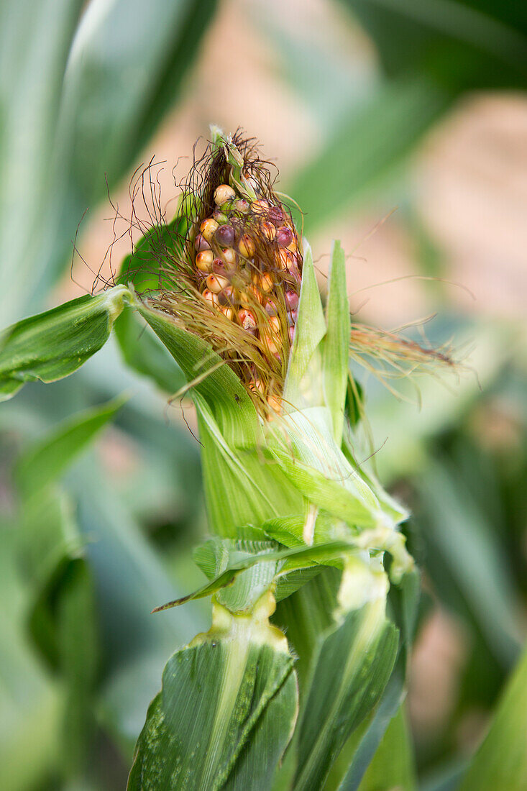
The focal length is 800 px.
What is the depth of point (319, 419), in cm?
29.9
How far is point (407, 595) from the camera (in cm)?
32.3
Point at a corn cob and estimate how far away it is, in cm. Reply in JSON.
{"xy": [238, 268], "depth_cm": 30.1}
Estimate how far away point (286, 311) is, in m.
0.307
